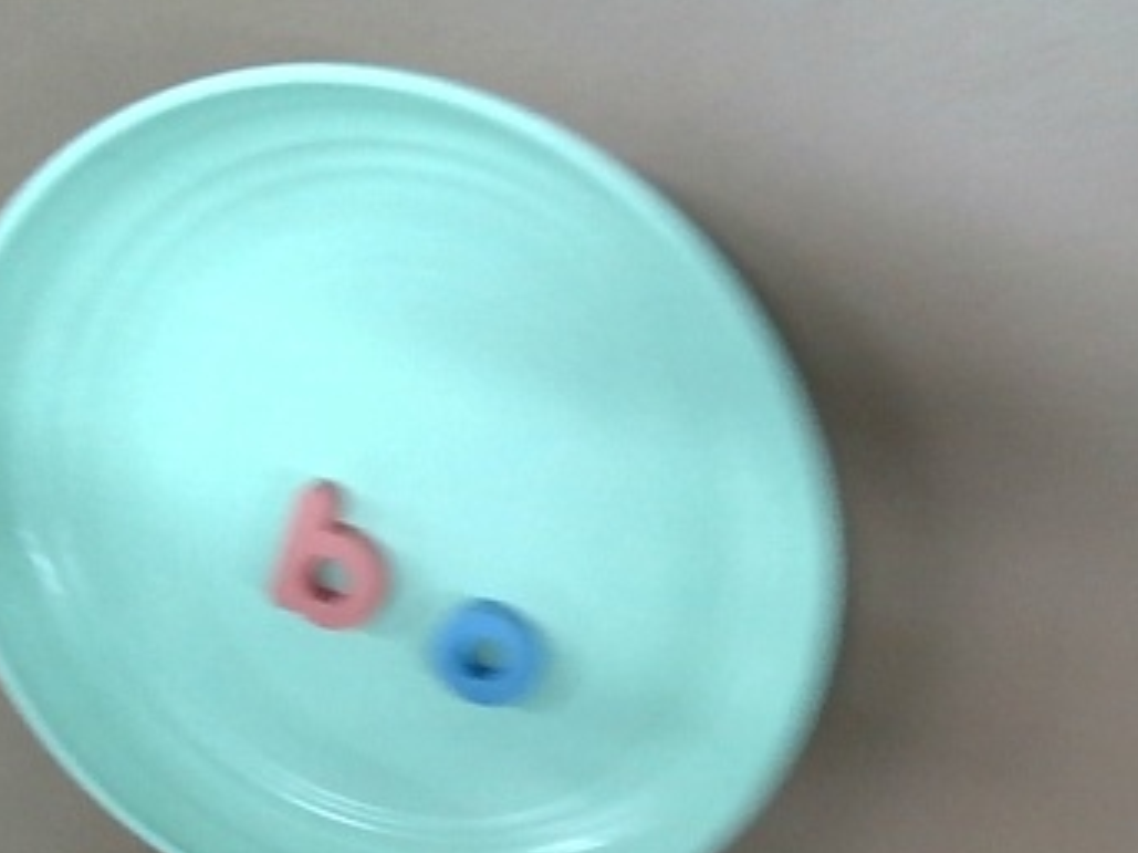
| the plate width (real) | 7.8 inches. |
